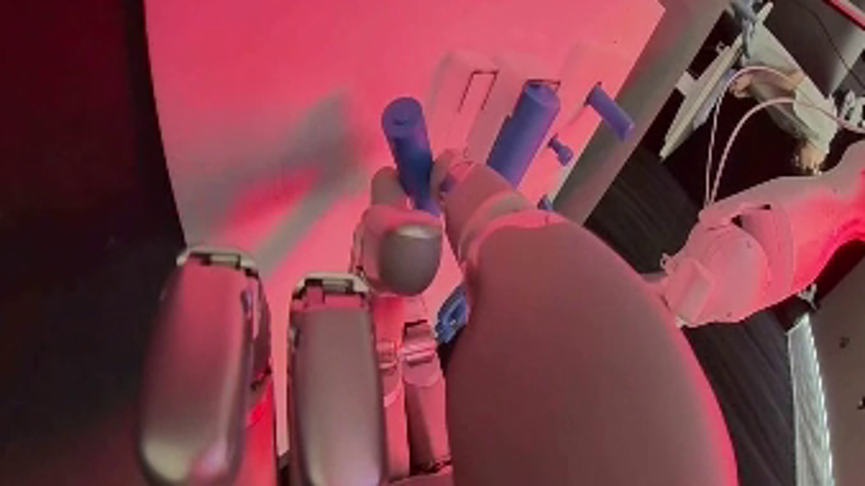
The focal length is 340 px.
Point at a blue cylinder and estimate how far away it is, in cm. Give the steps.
Pixel: (523, 131)
Edges: (504, 120), (544, 143)
Span in pixels = √((544 − 504)² + (143 − 120)²) = 46 px
Physical span ≈ 2.3 cm
Distance from the camera = focal length × physical span ÷ span in pixels = 340 × 2.3 ÷ 46 = 17.0 cm
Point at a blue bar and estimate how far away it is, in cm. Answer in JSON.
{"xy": [600, 103], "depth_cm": 24.7}
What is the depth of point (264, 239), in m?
0.123
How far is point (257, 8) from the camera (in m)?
0.070
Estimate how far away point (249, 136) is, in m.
0.091
